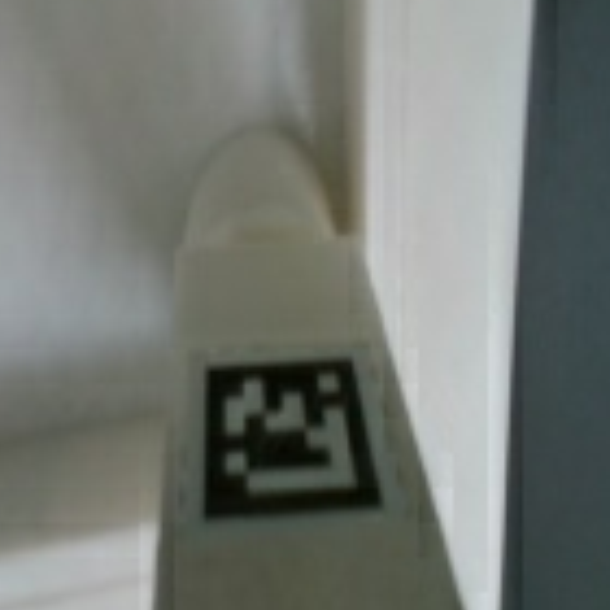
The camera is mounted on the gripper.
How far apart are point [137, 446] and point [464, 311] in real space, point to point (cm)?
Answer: 7.2 centimetres
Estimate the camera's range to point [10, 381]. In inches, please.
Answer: 5.9 inches
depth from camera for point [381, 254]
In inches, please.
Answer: 5.0 inches
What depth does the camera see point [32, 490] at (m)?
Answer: 0.145 metres
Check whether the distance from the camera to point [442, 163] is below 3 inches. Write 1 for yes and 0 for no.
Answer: 0
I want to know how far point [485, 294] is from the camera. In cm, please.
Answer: 13.0 centimetres
